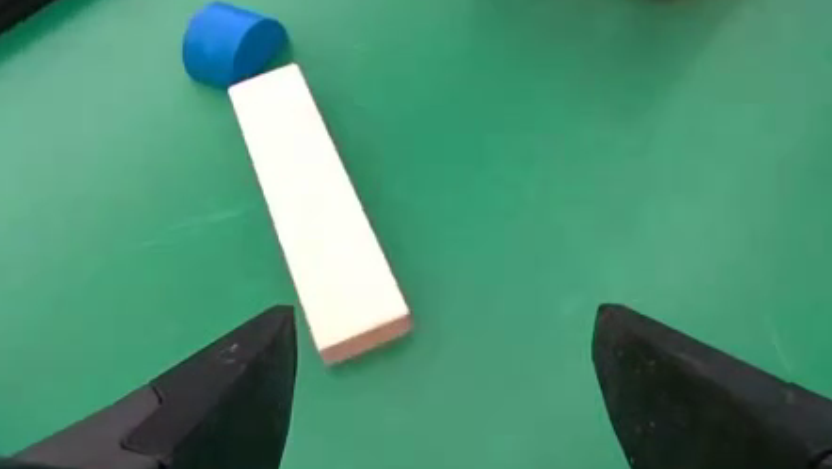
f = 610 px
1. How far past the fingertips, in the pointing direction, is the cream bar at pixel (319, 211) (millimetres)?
Approx. 103 millimetres.
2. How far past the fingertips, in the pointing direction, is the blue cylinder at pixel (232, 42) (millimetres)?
Approx. 165 millimetres.
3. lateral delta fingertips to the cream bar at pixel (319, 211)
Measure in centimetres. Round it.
3 centimetres to the left.
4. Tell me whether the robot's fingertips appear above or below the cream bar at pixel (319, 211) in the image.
Below.
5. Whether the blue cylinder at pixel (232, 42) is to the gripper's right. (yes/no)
No.
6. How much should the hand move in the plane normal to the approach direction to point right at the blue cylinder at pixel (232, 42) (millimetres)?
75 millimetres to the left; 45 millimetres up.
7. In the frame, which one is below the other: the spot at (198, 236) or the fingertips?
The fingertips.
